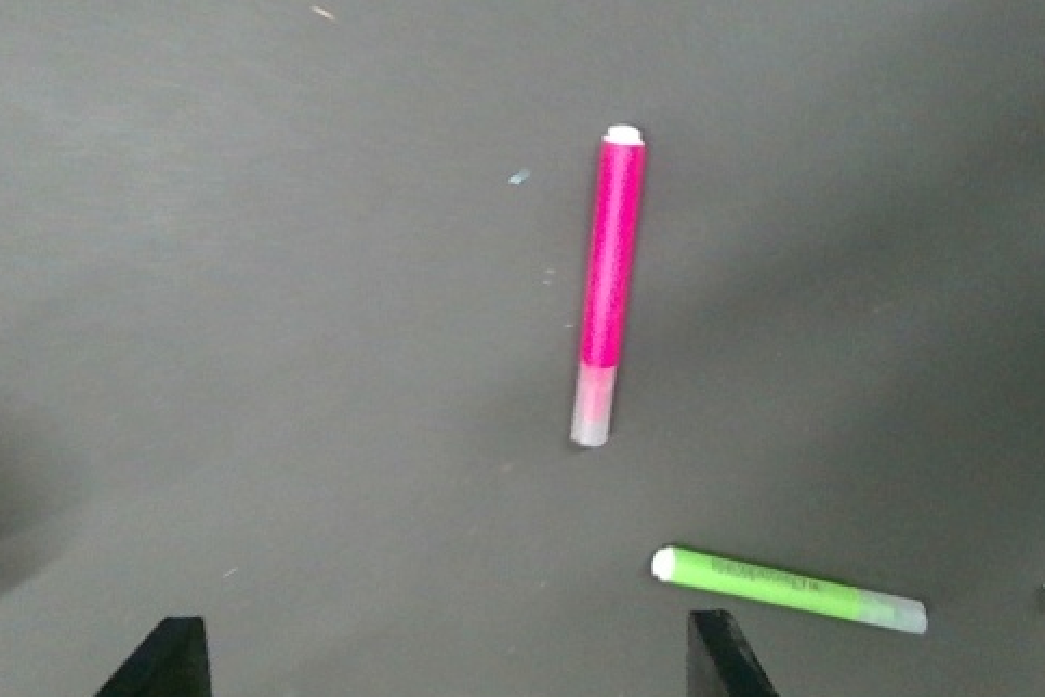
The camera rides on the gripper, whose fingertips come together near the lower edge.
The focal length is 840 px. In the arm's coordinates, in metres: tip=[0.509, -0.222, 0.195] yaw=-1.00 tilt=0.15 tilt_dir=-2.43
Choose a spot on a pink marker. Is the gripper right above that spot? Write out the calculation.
Pink marker: at (619, 161)
Where the gripper would land: (470, 386)
Gap right in the image ~ 0.064 m
Gap up in the image ~ 0.093 m
Image right, in the arm's axes = (cos(yaw), sin(yaw)) = (cos(-1.00), sin(-1.00)) = (0.540, -0.841)
Image up, in the arm's axes = (-sin(yaw), cos(yaw)) = (0.841, 0.540)
Move = gap right * image right + gap up * image up = 0.064 * (0.540, -0.841) + 0.093 * (0.841, 0.540) = (0.113, -0.004) m
Goal = tip + move = (0.509, -0.222) + (0.113, -0.004) = (0.622, -0.226) m
Length of the move = sqrt(0.113**2 + (-0.004)**2) = 0.113 m
Lined up (within 0.02 m)? 0.113 >= 0.02, so no
